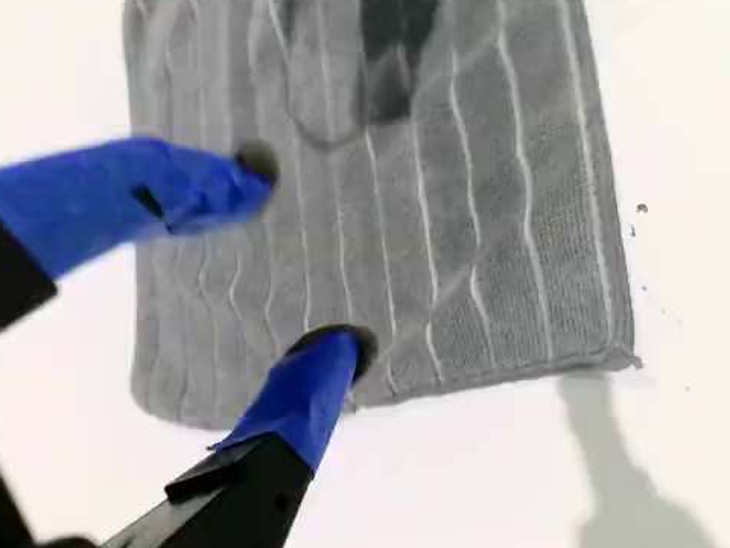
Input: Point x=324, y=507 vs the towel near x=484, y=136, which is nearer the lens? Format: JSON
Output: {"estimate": "towel near x=484, y=136"}
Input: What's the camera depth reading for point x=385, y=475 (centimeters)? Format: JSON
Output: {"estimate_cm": 29.6}
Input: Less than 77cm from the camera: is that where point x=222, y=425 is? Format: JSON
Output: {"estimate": true}
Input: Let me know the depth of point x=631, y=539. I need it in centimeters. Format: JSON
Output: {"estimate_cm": 22.6}
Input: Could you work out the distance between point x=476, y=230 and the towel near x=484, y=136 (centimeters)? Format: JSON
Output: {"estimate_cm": 3.8}
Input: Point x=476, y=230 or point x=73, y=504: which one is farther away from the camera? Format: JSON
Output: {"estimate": "point x=73, y=504"}
